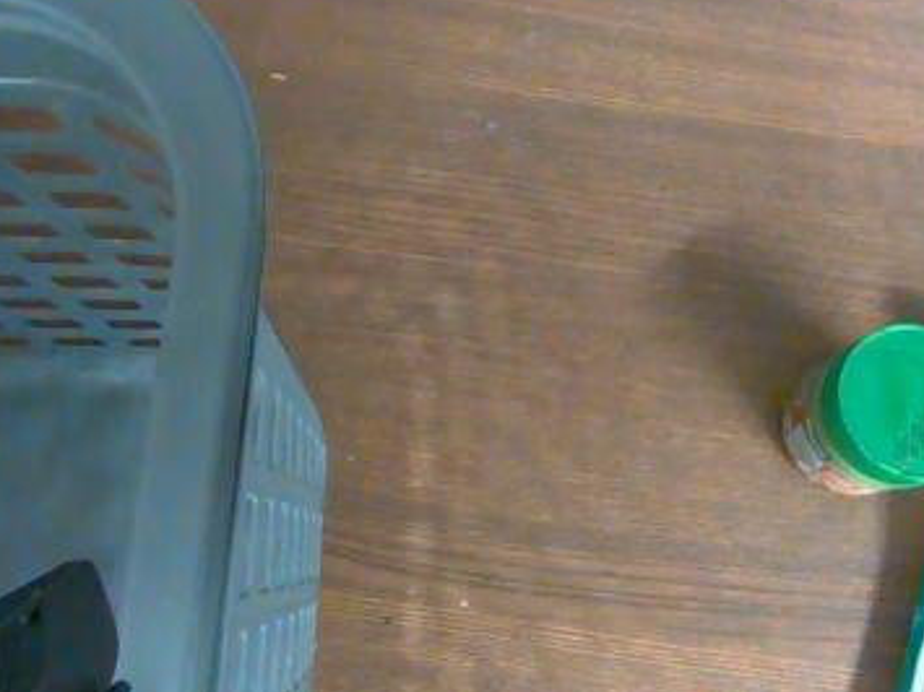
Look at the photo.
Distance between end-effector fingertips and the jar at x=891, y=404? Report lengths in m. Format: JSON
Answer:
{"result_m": 0.301}
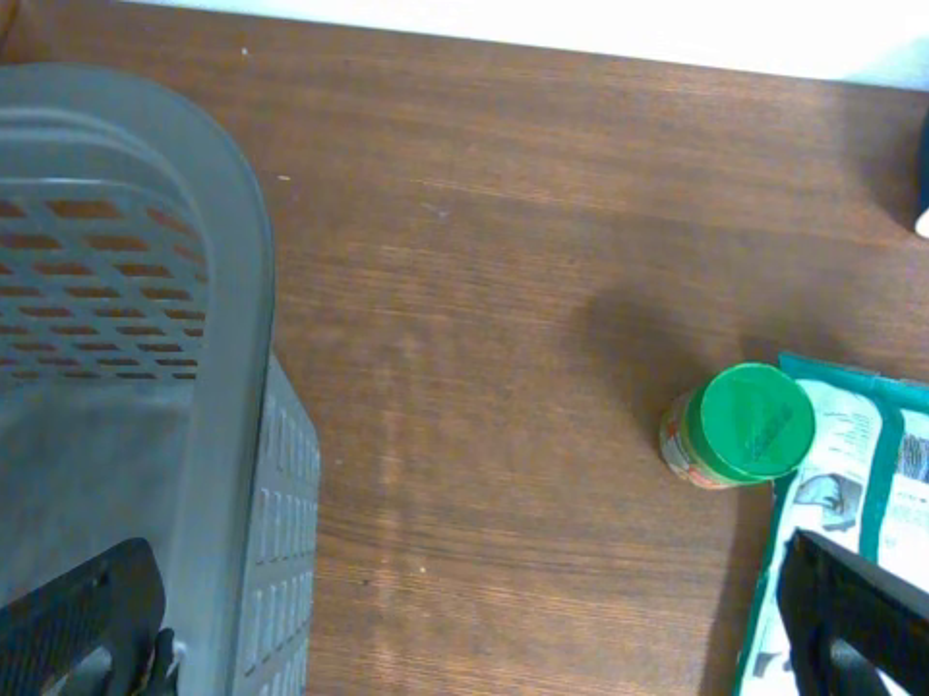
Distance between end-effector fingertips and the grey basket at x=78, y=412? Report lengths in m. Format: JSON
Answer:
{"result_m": 0.414}
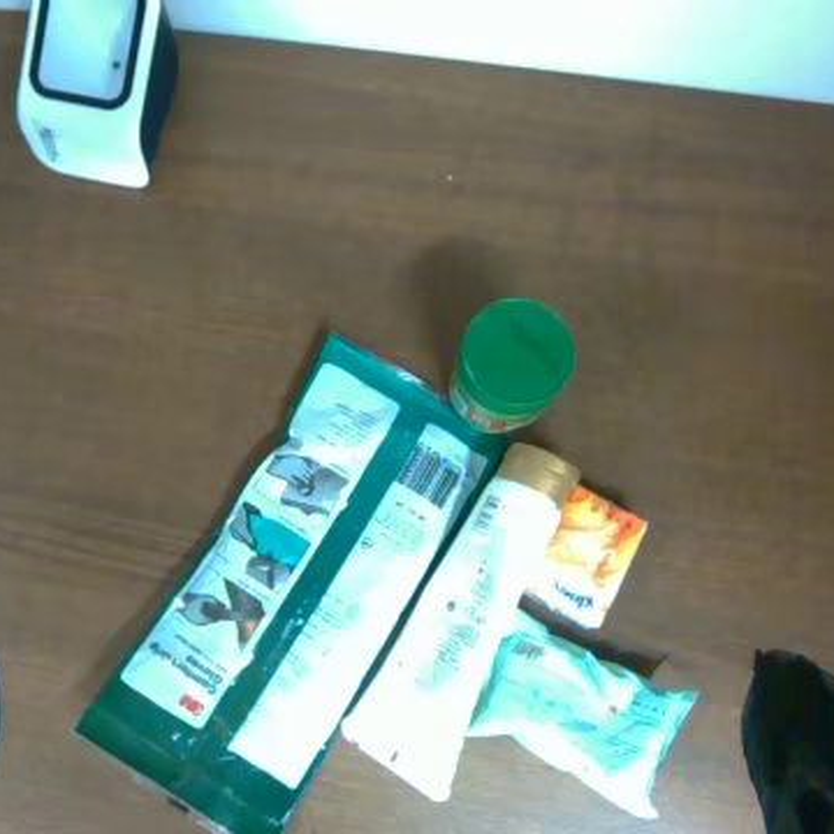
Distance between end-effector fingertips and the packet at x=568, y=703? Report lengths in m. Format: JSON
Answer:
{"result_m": 0.395}
